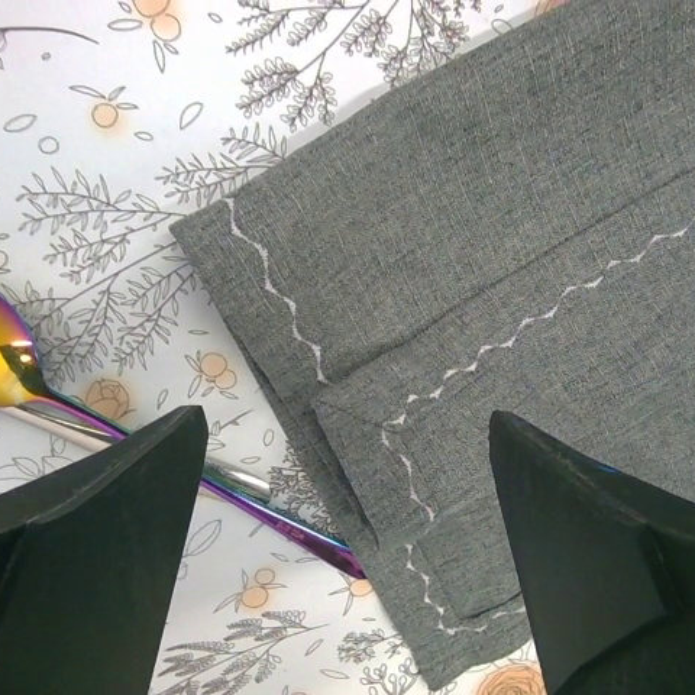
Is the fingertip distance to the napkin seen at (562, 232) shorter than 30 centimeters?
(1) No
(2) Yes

2

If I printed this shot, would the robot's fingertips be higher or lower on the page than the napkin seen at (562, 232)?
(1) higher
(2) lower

2

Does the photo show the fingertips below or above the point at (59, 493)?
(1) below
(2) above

2

